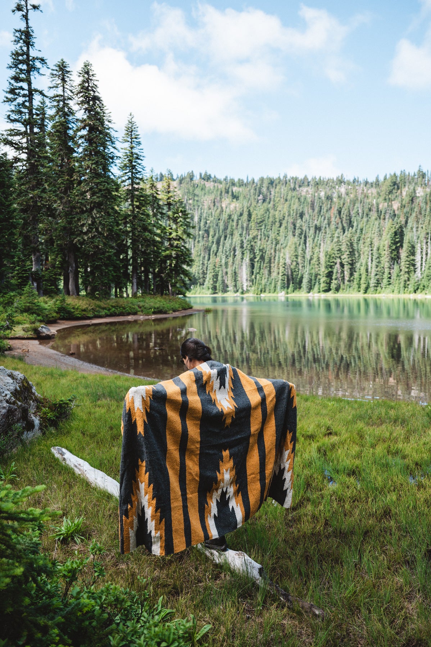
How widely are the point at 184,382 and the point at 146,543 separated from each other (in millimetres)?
963

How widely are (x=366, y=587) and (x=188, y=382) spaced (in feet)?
5.43

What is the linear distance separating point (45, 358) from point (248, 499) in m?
12.1

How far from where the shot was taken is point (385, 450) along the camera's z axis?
453 centimetres

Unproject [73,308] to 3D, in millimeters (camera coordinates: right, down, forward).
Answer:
(-10393, -1064, 26594)

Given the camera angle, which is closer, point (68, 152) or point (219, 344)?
point (219, 344)

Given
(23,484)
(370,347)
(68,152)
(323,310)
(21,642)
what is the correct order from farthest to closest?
(323,310), (68,152), (370,347), (23,484), (21,642)

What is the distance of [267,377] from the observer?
11.7 meters

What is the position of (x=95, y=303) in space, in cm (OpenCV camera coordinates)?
(-964, -164, 2934)

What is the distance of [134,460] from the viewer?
2.12 m

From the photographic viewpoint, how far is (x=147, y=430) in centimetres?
211

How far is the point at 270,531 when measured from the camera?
9.43ft

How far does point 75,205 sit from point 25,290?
869 centimetres

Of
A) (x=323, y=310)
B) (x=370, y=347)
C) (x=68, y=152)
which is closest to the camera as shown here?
(x=370, y=347)

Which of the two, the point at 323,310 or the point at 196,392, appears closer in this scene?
the point at 196,392

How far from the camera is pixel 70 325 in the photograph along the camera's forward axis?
79.2 feet

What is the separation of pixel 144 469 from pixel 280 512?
1.63m

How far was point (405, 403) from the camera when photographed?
7.77 m

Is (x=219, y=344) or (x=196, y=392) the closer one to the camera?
(x=196, y=392)

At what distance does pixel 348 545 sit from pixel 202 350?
5.94ft

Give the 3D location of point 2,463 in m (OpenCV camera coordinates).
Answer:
(-2.22, 1.47, 3.80)

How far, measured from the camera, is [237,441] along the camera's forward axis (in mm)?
2467

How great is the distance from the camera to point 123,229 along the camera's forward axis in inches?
1383
